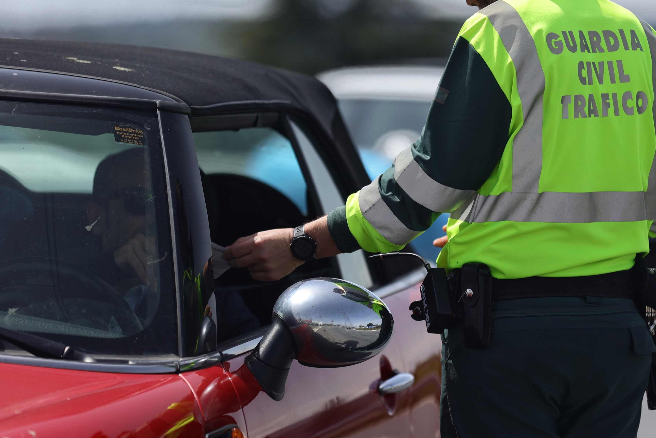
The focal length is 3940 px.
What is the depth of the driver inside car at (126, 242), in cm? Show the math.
Edge pixels: (133, 147), (140, 316)
True size: about 30.1 cm
Size in pixels = sqrt((140 - 133)^2 + (316 - 147)^2) = 169 px
Distance = focal length * true size / size in pixels = 3940 * 30.1 / 169 = 701.7 cm
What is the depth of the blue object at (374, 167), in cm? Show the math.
Edge pixels: (253, 153), (448, 218)
True size: about 40.6 cm
Size in pixels = sqrt((448 - 253)^2 + (218 - 153)^2) = 206 px
Distance = focal length * true size / size in pixels = 3940 * 40.6 / 206 = 776.5 cm
